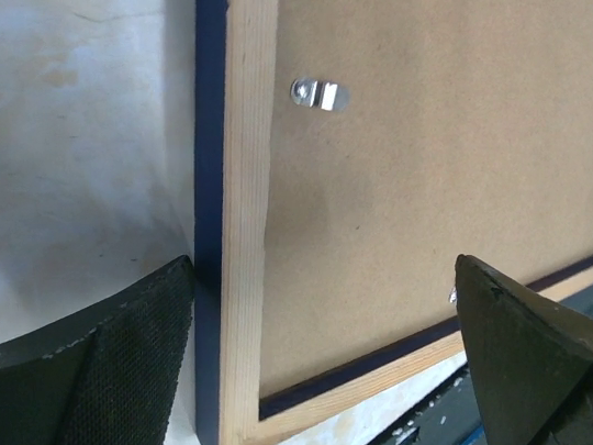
What's the distance to pixel 130,435 from the camera position? I need it in m. Number only. Answer: 0.102
Less than 0.2 m between the lens and pixel 197,348? (Y/N) Answer: Y
Let me know whether pixel 146,224 is farther from the camera than 0.3 m. (Y/N) Answer: N
Roughly how much farther back than pixel 7,217 is pixel 387,169? I need it in m. Number only. Answer: 0.060
